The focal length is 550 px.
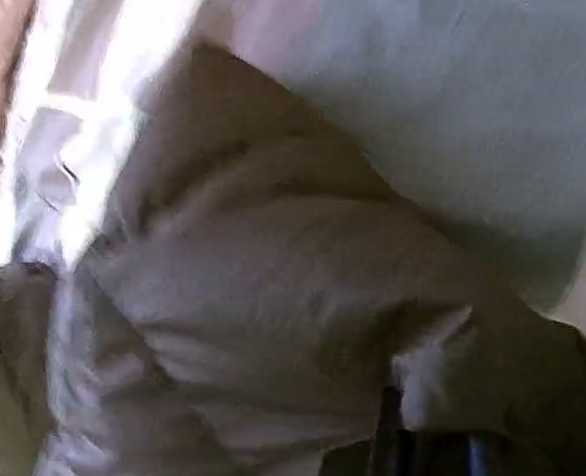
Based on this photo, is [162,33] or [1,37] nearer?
[162,33]

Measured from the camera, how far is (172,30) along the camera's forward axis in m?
0.35

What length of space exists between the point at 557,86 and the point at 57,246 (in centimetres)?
44.8

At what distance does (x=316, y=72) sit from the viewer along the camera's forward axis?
232mm

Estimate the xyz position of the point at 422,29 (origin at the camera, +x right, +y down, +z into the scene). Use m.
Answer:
(0.045, -0.079, 0.192)

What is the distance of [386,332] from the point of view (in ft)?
0.39

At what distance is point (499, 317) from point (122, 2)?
1.445 ft

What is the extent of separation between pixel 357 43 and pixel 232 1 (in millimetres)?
119

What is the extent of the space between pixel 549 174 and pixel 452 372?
0.08 meters

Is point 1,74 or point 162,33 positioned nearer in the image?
point 162,33

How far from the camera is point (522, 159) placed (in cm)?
15.7

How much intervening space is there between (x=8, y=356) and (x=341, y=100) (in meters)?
0.36

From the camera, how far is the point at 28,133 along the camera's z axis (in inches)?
23.09

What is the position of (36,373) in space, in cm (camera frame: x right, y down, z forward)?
(-21.6, 10.3, 40.5)

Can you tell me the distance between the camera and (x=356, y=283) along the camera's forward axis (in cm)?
12.3

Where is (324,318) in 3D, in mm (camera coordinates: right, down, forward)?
(7, 18, 125)

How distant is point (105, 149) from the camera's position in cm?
40.7

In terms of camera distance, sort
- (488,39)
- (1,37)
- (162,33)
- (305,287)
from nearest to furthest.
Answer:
1. (305,287)
2. (488,39)
3. (162,33)
4. (1,37)

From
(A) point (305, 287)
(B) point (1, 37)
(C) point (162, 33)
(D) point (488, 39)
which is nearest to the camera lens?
(A) point (305, 287)

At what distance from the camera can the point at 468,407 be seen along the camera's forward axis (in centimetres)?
10.0

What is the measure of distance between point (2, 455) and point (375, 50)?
39.8 cm

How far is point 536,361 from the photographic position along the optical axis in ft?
0.36

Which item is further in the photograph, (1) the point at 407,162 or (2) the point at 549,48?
(1) the point at 407,162
